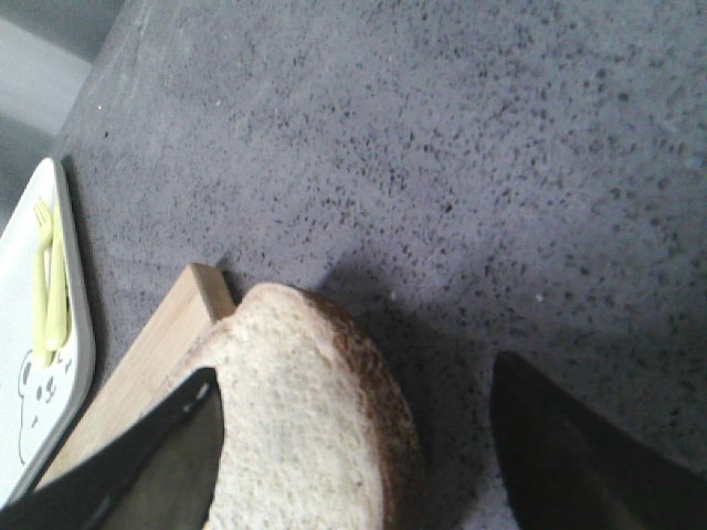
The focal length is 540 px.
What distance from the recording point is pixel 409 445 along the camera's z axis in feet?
0.46

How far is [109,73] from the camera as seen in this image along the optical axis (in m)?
0.46

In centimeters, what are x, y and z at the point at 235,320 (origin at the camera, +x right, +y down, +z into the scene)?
(-3.9, 2.4, 18.8)

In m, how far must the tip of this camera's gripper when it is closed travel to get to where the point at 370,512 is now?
0.04

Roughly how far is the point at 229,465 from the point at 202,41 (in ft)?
0.90

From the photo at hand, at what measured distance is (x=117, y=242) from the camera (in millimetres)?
362

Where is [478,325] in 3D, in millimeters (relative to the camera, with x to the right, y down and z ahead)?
(38, 21, 161)

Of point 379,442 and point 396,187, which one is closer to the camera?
point 379,442

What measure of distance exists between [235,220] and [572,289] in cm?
17.1

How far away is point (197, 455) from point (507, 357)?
0.06 meters

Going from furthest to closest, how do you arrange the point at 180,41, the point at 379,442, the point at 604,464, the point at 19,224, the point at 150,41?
the point at 19,224, the point at 150,41, the point at 180,41, the point at 379,442, the point at 604,464

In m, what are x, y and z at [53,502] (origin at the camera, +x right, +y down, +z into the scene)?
(-0.037, 0.031, 0.068)

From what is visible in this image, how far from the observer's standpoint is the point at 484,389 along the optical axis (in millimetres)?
154

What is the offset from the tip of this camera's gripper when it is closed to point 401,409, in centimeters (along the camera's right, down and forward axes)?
(1.1, 1.1, 3.2)

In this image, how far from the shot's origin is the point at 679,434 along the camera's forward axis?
0.393ft

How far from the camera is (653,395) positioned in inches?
4.93

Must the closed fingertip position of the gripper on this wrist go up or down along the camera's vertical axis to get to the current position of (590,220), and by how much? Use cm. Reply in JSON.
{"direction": "up", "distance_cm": 4.0}

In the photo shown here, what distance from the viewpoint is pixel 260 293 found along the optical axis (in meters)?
0.18

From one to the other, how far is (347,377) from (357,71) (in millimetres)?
138

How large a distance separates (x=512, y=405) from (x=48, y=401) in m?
0.36

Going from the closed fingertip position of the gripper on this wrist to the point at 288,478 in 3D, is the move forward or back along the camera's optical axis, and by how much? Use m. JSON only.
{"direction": "forward", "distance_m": 0.037}

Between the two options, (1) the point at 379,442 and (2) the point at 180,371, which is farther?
(2) the point at 180,371

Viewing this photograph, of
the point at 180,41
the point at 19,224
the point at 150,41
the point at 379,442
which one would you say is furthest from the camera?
the point at 19,224

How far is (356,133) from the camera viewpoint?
8.71 inches

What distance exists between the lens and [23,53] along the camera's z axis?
49.7 centimetres

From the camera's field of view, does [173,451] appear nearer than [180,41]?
Yes

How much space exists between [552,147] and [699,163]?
38mm
